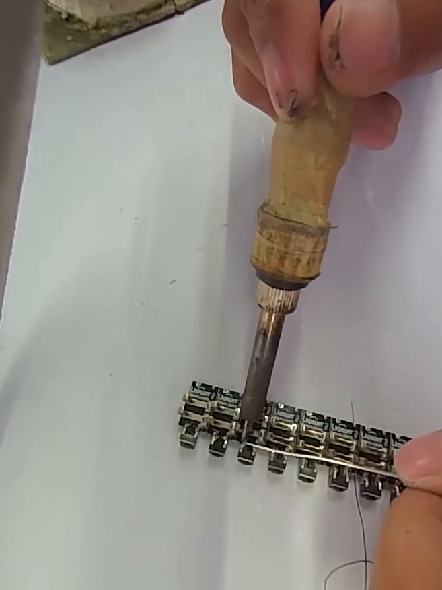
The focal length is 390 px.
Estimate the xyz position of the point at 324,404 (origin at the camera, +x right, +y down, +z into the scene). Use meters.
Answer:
(0.040, 0.042, 0.146)

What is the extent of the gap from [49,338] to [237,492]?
0.097 metres

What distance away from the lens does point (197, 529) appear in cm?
13.8

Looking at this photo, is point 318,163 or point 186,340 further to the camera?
point 186,340

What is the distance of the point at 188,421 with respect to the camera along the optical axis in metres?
0.147

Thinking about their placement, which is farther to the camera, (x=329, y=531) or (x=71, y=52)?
(x=71, y=52)

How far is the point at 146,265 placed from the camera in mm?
175

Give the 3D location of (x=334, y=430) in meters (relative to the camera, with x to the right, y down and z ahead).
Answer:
(0.043, 0.051, 0.141)

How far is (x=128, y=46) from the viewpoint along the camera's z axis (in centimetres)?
22.6

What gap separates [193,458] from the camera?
14.5 centimetres

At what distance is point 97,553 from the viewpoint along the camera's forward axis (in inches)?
5.45

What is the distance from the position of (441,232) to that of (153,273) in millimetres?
132

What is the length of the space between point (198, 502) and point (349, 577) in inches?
2.20

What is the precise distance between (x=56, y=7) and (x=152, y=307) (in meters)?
0.190

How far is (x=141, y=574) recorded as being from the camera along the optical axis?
13.5 cm

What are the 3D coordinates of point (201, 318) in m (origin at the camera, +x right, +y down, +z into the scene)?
(-0.007, 0.010, 0.166)

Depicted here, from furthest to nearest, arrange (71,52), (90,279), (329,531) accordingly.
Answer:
(71,52) → (90,279) → (329,531)

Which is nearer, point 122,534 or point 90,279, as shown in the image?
point 122,534

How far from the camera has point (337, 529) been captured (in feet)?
0.427

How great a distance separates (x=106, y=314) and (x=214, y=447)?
7.1 cm

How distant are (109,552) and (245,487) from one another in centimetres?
5.1

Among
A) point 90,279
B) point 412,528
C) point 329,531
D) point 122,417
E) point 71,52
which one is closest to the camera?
point 412,528

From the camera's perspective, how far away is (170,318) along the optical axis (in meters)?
0.167
